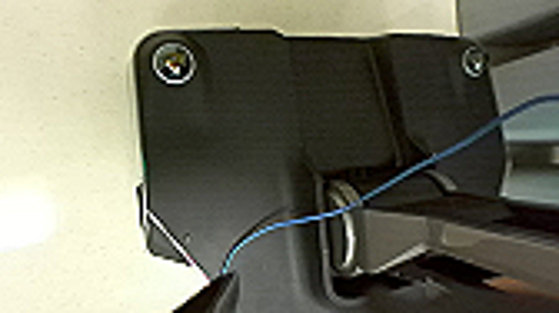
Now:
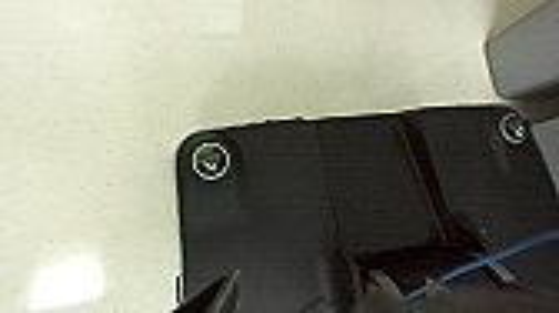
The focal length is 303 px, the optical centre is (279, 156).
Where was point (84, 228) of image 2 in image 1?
[28, 143]
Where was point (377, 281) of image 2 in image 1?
[340, 189]
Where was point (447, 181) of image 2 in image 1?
[409, 106]
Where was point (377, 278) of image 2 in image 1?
[340, 187]
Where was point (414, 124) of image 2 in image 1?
[384, 50]
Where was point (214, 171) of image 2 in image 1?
[178, 75]
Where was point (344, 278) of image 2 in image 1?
[307, 188]
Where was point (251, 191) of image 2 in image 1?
[217, 100]
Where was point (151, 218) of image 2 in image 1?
[105, 137]
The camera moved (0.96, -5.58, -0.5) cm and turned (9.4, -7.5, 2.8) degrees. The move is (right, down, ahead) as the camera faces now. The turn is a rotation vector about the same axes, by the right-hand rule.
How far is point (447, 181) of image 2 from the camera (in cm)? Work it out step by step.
Same point in image 1: (409, 106)
Lens distortion: small
Without the rotation = (409, 106) rotated by (-9.4, 7.5, -2.8) degrees = (455, 147)
Disparity in y = 147 − 181 = -34 px
Pixels from centre = 147 − 156 = -9 px
Depth = (focal length × move down − pixels from centre × move ahead) / disparity = (303 × (-5.58) − (-9) × (-0.5)) / (-34) = (-1690.74 − 4.5) / (-34) = -1695.24 / (-34) = 49.9 cm
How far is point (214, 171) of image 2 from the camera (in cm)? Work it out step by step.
Same point in image 1: (178, 75)
Lens distortion: small
Without the rotation = (178, 75) rotated by (-9.4, 7.5, -2.8) degrees = (220, 132)
Disparity in y = 132 − 171 = -39 px
Pixels from centre = 132 − 156 = -24 px
Depth = (focal length × move down − pixels from centre × move ahead) / disparity = (303 × (-5.58) − (-24) × (-0.5)) / (-39) = (-1690.74 − 12) / (-39) = -1702.74 / (-39) = 43.7 cm
